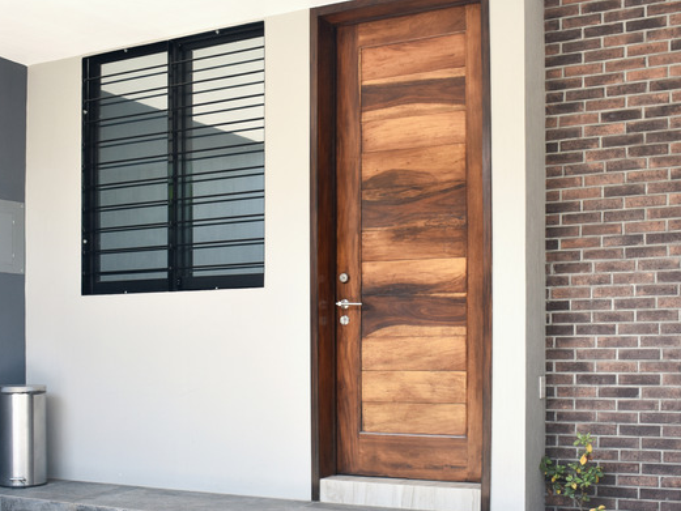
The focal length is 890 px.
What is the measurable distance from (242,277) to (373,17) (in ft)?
5.23

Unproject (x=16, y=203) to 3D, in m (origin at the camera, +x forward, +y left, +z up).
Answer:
(5.61, 2.05, 0.33)

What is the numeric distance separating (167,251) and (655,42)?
2.90 meters

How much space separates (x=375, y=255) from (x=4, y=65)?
2727mm

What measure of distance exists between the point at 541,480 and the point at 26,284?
3.39m

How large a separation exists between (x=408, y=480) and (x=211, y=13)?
2.74 m

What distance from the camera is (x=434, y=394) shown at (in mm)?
4506

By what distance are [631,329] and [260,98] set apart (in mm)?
2362

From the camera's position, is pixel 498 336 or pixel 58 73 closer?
pixel 498 336

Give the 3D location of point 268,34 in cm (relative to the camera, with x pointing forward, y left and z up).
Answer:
(491, 40, 122)

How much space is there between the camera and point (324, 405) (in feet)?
15.4

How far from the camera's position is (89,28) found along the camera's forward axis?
201 inches

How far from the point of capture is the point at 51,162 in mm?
5605

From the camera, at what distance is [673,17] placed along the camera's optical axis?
421 cm

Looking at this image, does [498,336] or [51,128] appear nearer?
[498,336]

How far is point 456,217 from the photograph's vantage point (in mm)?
4494

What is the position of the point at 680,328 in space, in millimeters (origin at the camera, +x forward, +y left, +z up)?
(4119, -1583, -341)

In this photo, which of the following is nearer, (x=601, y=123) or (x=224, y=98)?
(x=601, y=123)

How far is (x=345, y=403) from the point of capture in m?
4.75

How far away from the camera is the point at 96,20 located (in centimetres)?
497

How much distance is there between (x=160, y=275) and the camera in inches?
208
